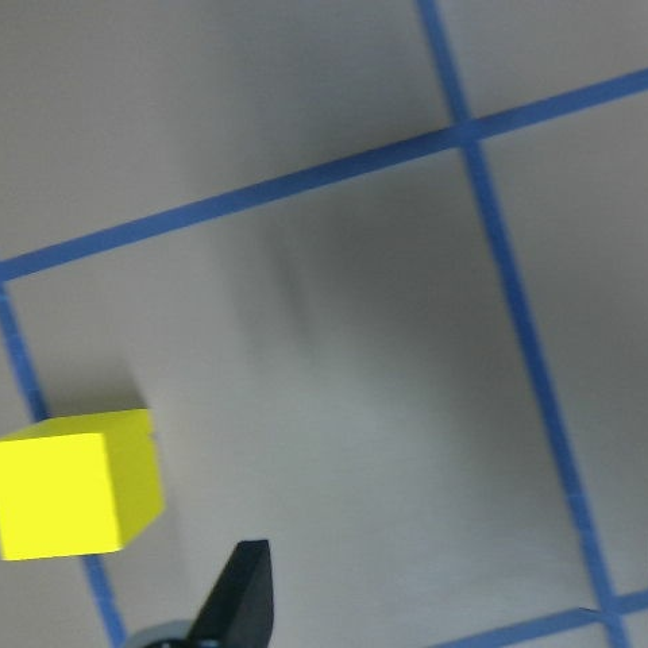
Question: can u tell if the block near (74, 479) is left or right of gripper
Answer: Left.

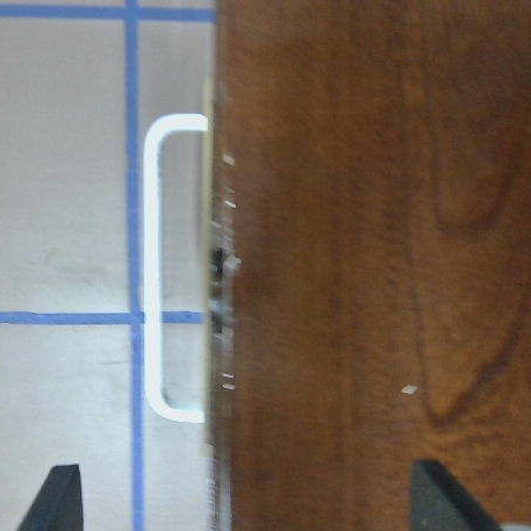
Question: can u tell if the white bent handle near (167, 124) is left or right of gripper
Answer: Left.

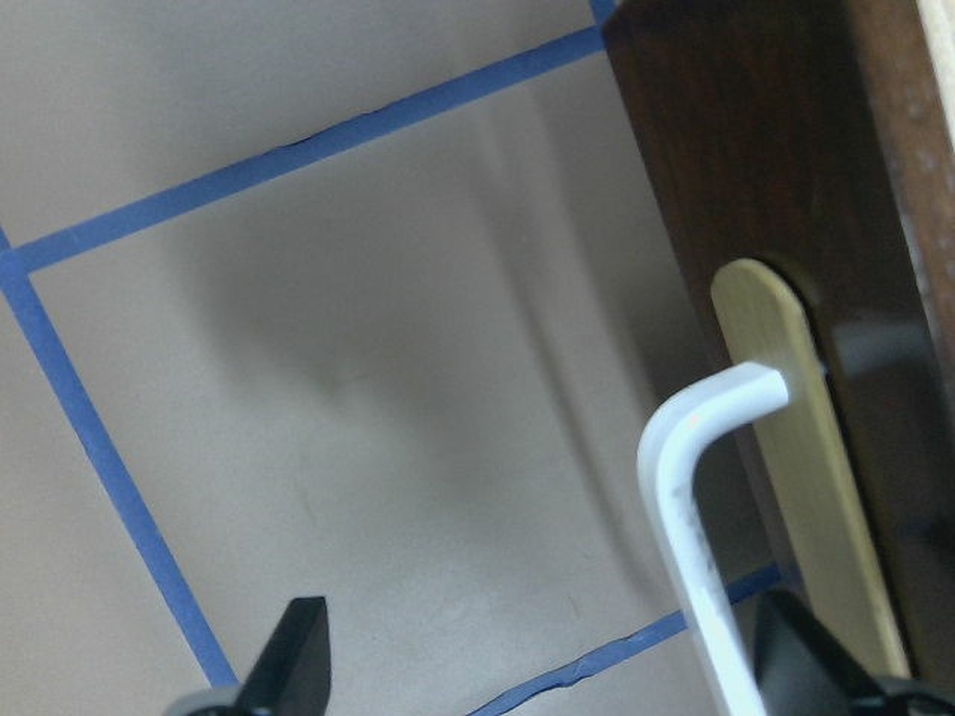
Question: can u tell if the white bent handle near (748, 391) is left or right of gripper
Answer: Right.

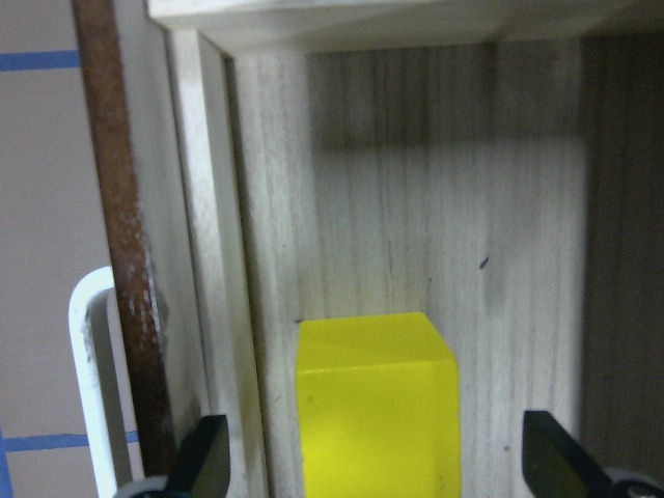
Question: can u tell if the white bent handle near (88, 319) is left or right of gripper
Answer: Left.

